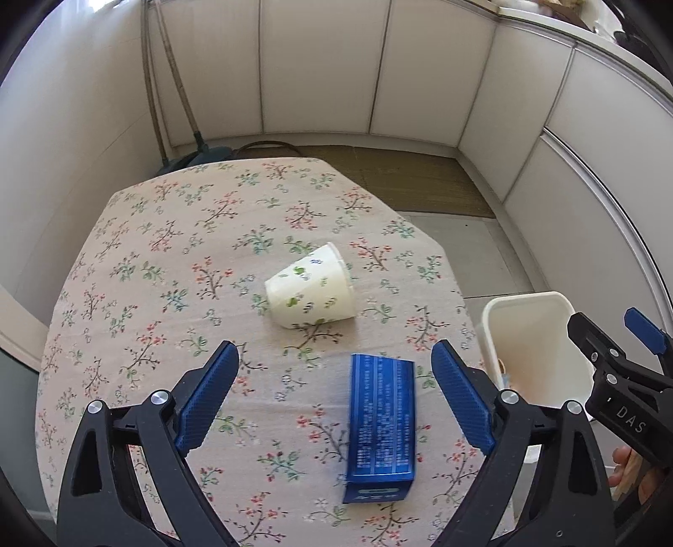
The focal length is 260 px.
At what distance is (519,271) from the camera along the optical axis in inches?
26.86

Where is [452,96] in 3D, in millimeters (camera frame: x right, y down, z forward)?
(443, -677, 742)

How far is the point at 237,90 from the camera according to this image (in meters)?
0.677

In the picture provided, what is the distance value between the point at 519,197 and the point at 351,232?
0.650m

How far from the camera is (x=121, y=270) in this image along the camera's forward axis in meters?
0.270

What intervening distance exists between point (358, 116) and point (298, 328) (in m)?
0.862

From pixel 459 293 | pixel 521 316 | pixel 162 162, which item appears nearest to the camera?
pixel 459 293

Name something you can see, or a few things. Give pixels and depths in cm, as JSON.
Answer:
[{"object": "table", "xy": [168, 235], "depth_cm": 30.3}]

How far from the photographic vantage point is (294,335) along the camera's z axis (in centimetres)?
25.4

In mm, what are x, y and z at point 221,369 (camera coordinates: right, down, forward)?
(-46, 38, 93)

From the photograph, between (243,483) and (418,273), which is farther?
(418,273)

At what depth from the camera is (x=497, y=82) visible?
58.6cm

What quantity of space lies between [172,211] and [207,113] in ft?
2.189

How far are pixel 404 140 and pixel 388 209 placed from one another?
72.8 centimetres

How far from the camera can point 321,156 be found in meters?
0.912

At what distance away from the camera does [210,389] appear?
0.263ft

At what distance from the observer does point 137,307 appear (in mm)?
249

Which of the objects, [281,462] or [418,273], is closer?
[281,462]
